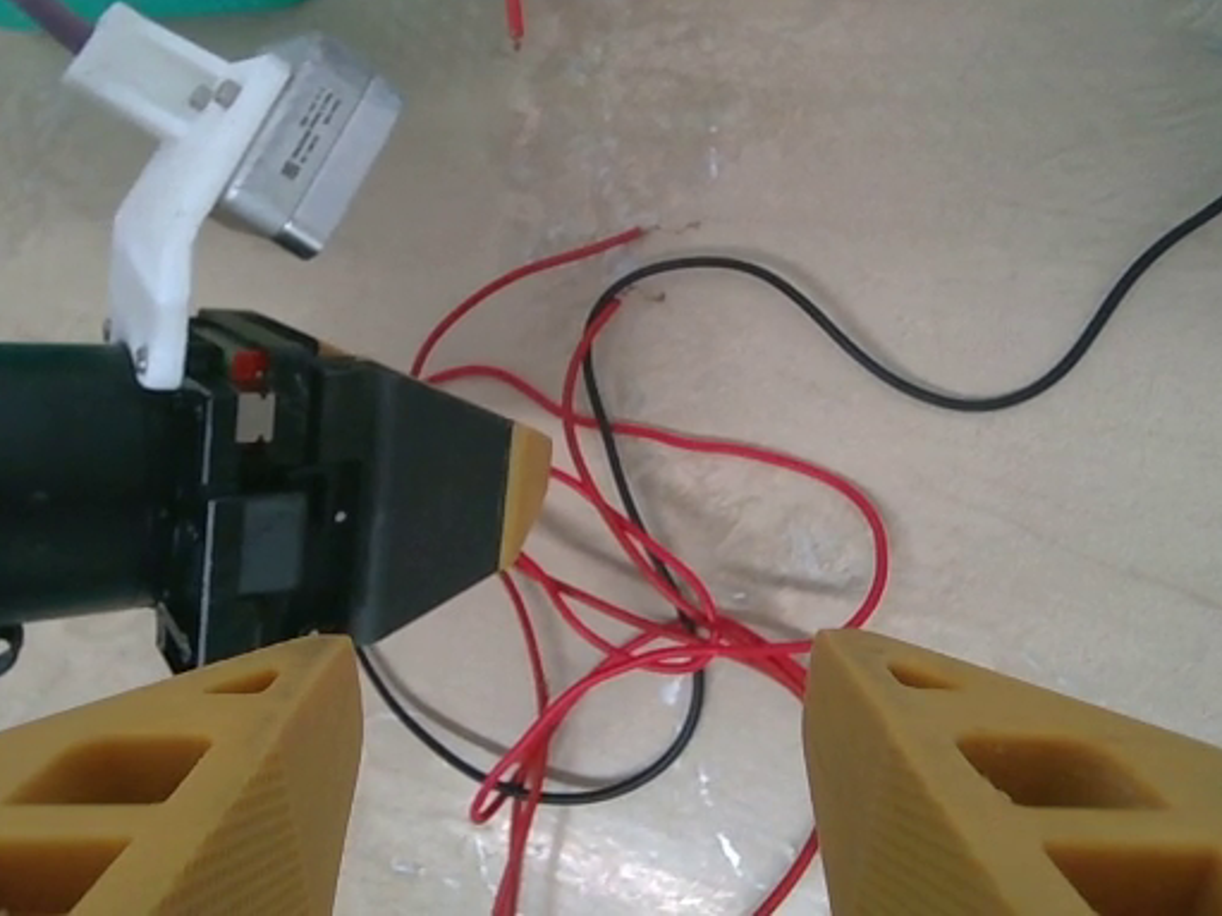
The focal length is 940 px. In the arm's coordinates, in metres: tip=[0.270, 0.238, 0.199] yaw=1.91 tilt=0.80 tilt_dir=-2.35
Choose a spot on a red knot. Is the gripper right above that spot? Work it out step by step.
Red knot: at (713, 618)
Going straight down, the gripper lands at: (865, 604)
Gap right in the image ≈ -0.042 m
Gap up in the image ≈ -0.004 m
Image right, in the arm's axes = (cos(yaw), sin(yaw)) = (cos(1.91), sin(1.91)) = (-0.333, 0.943)
Image up, in the arm's axes = (-sin(yaw), cos(yaw)) = (-0.943, -0.333)
Move = gap right · image right + gap up · image up = -0.042 · (-0.333, 0.943) + (-0.004) · (-0.943, -0.333) = (0.018, -0.038) m
New position = tip + move = (0.270, 0.238) + (0.018, -0.038) = (0.288, 0.200) m
Length of the move = √(0.018² + (-0.038)²) = 0.042 m
Lined up (within 0.02 m)? 0.042 ≥ 0.02, so no
